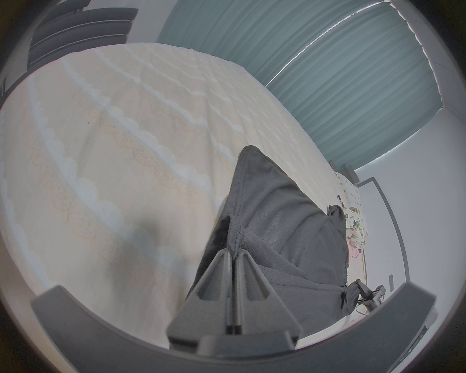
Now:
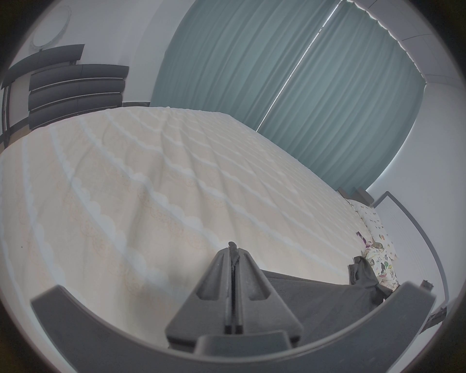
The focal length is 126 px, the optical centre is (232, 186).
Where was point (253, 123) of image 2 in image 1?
[262, 80]
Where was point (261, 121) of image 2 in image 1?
[271, 79]
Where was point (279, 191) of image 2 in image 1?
[284, 135]
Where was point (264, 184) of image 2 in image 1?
[274, 126]
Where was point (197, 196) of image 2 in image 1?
[236, 115]
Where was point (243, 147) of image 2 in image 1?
[257, 96]
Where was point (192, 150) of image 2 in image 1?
[224, 87]
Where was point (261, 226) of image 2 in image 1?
[274, 147]
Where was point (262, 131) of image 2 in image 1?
[271, 89]
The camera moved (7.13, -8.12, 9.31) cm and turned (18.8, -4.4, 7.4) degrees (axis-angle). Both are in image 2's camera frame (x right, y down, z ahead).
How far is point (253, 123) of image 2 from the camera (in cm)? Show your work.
Same point in image 1: (262, 80)
Lens distortion: too large to triangulate
Depth ≈ 138.9 cm
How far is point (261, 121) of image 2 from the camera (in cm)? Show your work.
Same point in image 1: (271, 79)
Lens distortion: too large to triangulate
Depth ≈ 134.3 cm
